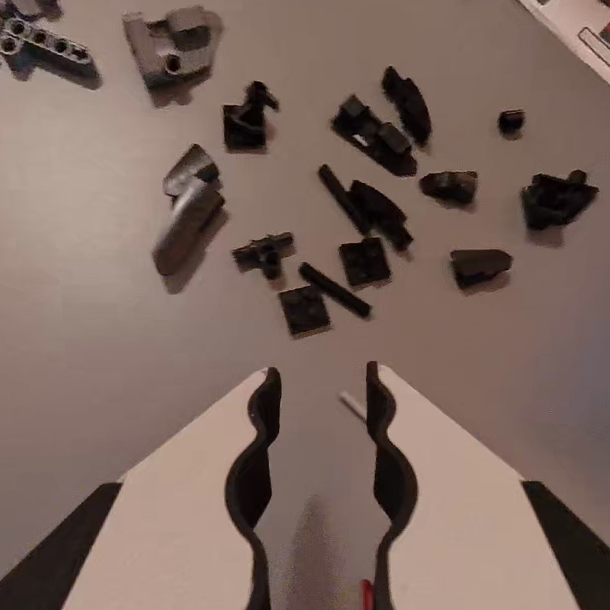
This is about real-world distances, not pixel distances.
[request] Calculate the distance from pixel (569, 58) to pixel (40, 560). Answer in a sentence.
[reply] From pixel (569, 58) to pixel (40, 560) it is 28.6 cm.
[request] Distance from pixel (487, 305) to pixel (53, 269)? Answer in a sentence.
[reply] A string stretched from pixel (53, 269) to pixel (487, 305) would measure 16.6 cm.
[request] Less than 9 cm from the camera: is that where pixel (53, 269) is? Yes or no?
[reply] no
[request] How far into the scene is pixel (40, 560), counting from the camera? Answer in a sentence.
[reply] Pixel (40, 560) appears at a camera distance of 7.4 cm.
[request] Is the camera more than 50 cm away from pixel (487, 305)? Yes or no?
[reply] no
[request] What's the camera's distance to pixel (352, 400)? Answer in a sentence.
[reply] The distance between the camera and pixel (352, 400) comes out to 20.4 cm.
